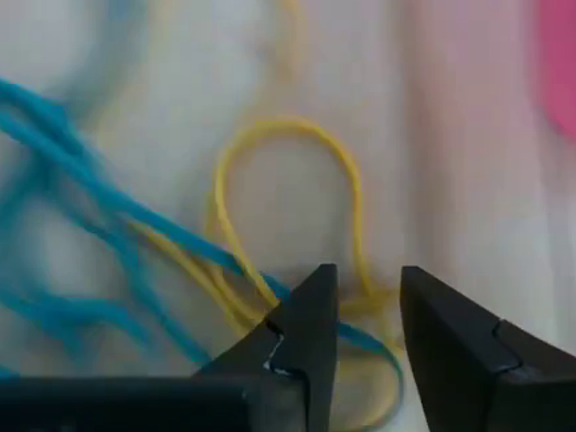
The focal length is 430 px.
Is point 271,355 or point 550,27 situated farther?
point 550,27

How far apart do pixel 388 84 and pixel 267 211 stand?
1.83 inches

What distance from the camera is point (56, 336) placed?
104 millimetres

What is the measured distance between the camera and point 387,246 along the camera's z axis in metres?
0.11

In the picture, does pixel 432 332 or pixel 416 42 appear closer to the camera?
pixel 432 332

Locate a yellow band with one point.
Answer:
(294, 218)

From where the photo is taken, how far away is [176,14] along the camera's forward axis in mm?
110

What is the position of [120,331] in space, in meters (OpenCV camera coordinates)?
(-0.038, 0.027, 0.105)

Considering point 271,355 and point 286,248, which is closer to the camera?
point 271,355

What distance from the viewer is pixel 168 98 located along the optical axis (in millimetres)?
109

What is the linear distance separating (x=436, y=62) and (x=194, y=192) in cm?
7.3

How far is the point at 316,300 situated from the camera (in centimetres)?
8.3

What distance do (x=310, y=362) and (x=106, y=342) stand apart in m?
0.06

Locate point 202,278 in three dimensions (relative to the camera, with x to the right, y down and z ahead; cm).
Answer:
(-2.0, 1.5, 10.7)

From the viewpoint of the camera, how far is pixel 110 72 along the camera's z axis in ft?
0.35

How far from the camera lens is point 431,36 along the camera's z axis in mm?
115

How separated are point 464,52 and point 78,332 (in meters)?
0.12

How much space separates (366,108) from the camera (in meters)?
0.11
